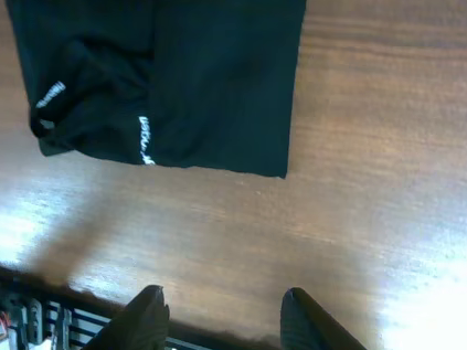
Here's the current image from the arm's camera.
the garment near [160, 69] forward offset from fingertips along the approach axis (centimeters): 28.0
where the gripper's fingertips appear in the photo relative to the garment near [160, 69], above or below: below
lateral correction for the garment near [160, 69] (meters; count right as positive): -0.061
